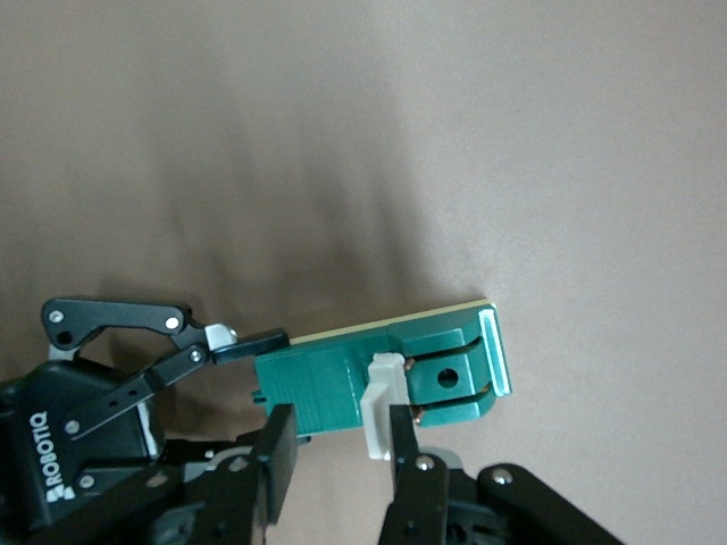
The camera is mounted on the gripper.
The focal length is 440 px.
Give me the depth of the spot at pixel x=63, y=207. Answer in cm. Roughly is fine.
25
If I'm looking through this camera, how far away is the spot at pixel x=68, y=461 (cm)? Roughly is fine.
19
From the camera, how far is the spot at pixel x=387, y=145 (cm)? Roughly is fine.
23
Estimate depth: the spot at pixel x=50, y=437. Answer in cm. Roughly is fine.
19
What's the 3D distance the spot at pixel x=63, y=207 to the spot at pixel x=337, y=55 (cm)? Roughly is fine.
18
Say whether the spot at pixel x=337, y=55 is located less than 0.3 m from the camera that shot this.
yes
